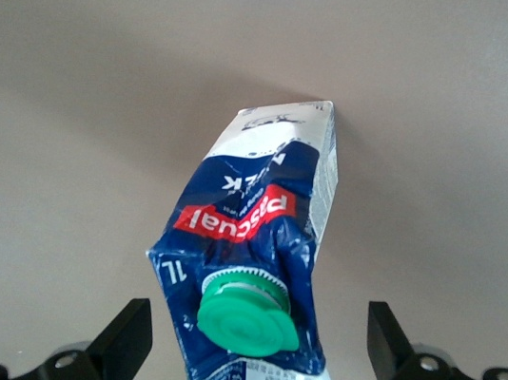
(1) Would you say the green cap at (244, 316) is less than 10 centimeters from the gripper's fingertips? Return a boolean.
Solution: true
